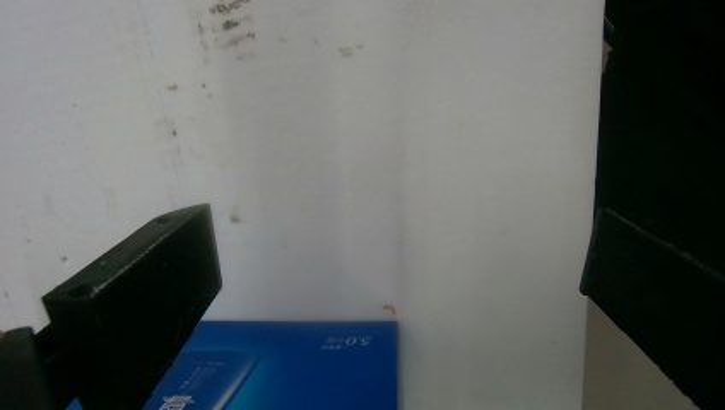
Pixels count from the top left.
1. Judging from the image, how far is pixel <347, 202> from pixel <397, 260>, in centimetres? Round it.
6 centimetres
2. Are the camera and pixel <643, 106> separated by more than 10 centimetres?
yes
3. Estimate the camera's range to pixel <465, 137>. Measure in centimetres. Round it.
25 centimetres
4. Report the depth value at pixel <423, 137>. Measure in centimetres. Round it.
25 centimetres
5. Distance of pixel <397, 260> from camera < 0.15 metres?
no
